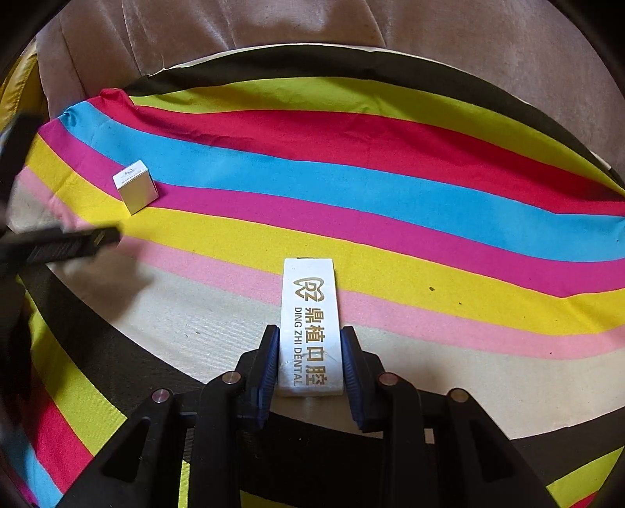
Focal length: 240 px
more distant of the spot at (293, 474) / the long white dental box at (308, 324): the long white dental box at (308, 324)
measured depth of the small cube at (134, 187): 17.9 cm
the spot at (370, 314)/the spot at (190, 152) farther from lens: the spot at (190, 152)
